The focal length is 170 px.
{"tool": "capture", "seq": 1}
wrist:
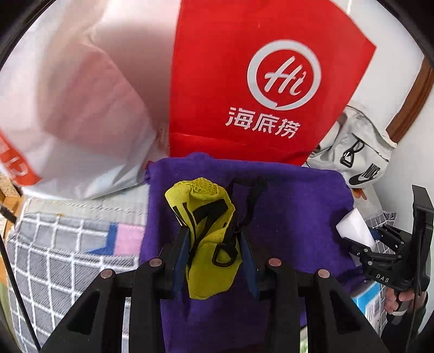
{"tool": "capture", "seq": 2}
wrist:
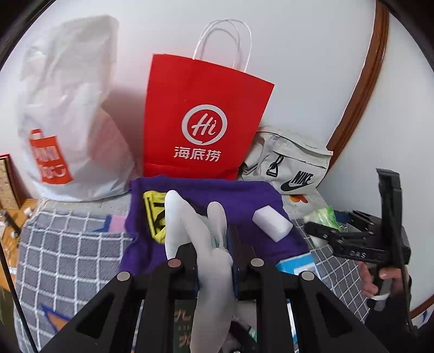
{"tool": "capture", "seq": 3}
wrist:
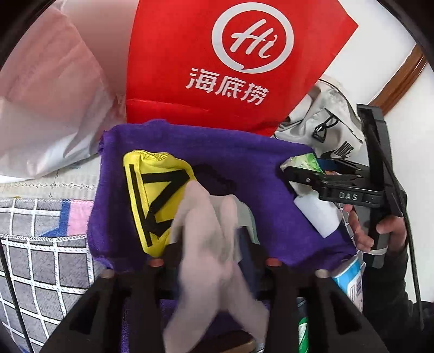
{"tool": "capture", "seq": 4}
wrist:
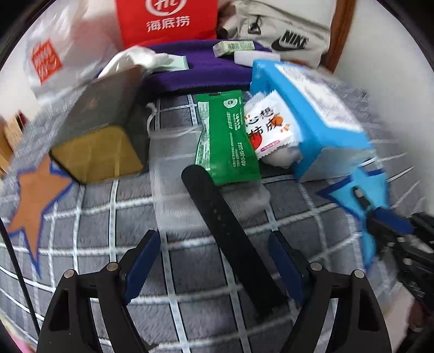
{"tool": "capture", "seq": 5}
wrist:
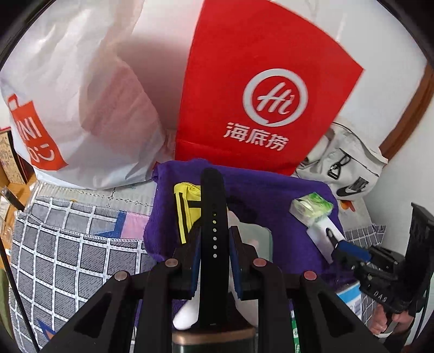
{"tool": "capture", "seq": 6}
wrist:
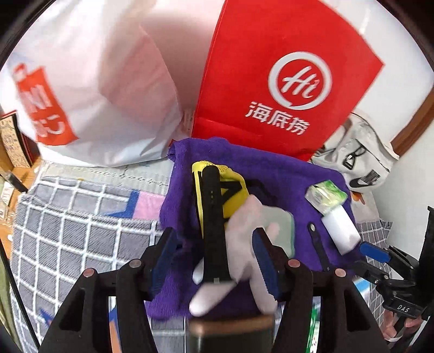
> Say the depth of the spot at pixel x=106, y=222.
6.5 in
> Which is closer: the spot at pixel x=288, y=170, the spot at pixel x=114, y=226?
The spot at pixel x=114, y=226
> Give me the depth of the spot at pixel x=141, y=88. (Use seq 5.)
6.0 in
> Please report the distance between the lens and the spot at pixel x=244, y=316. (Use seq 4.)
3.6 in
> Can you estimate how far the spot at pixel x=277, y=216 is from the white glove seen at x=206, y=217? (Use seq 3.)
5.4 in
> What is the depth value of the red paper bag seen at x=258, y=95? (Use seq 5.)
6.7 in
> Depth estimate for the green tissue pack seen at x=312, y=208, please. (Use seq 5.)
9.5 in
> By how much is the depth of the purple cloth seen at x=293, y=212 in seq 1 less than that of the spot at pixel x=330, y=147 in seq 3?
1.8 in
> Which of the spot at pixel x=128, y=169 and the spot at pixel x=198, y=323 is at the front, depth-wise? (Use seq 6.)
The spot at pixel x=198, y=323
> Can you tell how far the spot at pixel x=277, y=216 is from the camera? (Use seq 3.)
8.3 in
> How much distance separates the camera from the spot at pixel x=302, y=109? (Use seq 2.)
17.7 in
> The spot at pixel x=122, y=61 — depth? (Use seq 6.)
3.2 in
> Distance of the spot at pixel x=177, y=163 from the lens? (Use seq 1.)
7.3 in
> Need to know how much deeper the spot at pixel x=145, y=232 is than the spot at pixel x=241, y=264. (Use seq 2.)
6.6 in
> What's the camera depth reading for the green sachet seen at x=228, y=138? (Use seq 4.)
5.6 in
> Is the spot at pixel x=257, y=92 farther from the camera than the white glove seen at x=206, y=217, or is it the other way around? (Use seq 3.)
The spot at pixel x=257, y=92
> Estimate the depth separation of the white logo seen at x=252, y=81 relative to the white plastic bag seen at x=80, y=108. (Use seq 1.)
2.3 in
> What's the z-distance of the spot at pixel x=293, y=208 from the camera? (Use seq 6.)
9.6 in
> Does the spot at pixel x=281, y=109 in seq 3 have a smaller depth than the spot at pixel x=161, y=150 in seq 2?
Yes
